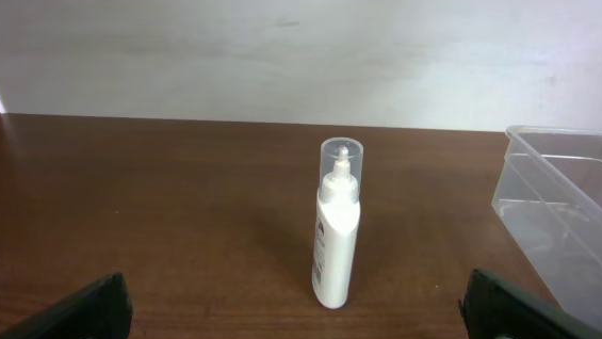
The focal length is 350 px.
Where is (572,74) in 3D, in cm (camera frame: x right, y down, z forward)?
(45.2, -15.9, 56.9)

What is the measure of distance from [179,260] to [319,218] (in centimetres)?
15.9

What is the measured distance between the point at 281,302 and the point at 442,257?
16.8 centimetres

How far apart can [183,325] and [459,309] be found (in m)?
0.23

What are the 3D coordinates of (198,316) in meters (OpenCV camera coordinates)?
(-0.083, 0.119, 0.280)

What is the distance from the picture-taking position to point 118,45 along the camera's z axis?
561 millimetres

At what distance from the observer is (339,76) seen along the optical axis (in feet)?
1.90

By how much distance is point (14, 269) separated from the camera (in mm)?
314

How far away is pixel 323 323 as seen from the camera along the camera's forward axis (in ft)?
0.91

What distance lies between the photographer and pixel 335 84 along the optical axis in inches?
23.13

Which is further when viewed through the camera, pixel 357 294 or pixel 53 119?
pixel 53 119

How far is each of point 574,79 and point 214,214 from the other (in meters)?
0.62

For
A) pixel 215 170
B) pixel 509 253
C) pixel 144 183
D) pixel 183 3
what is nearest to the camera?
pixel 509 253

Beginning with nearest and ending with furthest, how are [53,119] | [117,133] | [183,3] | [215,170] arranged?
1. [215,170]
2. [183,3]
3. [117,133]
4. [53,119]

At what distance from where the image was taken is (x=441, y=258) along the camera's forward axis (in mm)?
344

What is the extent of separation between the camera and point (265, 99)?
0.60 metres

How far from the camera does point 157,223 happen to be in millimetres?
377

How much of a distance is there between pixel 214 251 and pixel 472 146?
0.45 metres

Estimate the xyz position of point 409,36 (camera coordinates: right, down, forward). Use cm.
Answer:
(17.2, -21.0, 54.5)

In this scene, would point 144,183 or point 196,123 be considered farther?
point 196,123

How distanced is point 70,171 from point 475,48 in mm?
630

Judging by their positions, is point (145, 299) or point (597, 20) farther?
point (597, 20)

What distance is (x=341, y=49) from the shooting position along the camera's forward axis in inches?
21.94
